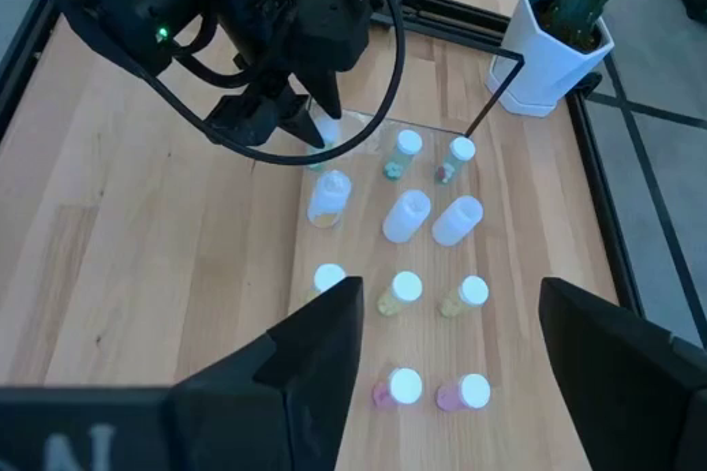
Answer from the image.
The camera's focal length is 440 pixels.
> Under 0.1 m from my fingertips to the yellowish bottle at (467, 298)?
No.
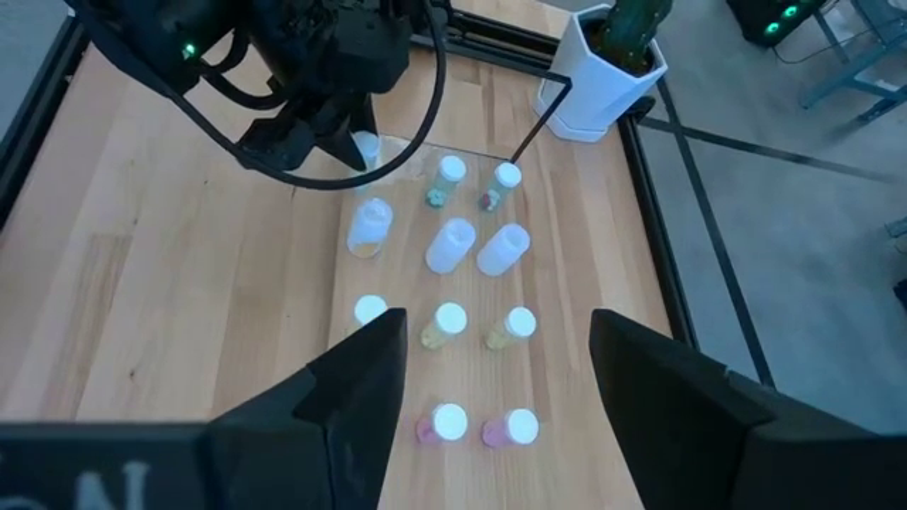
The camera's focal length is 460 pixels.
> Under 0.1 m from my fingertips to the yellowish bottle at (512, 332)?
No.
